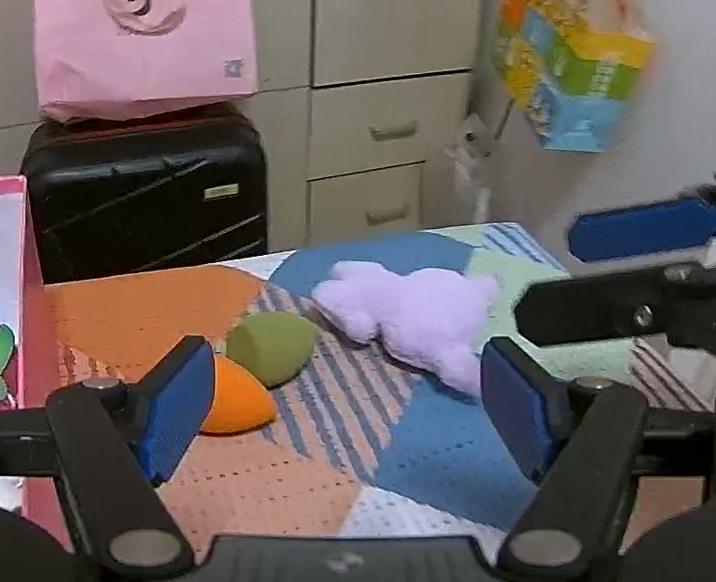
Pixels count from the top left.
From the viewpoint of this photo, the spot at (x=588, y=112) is 0.905 m away.
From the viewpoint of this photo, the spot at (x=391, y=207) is 1.415 m away.
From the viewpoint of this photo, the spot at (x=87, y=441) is 0.088 m away.
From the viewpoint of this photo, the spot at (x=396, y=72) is 1.230 m away.
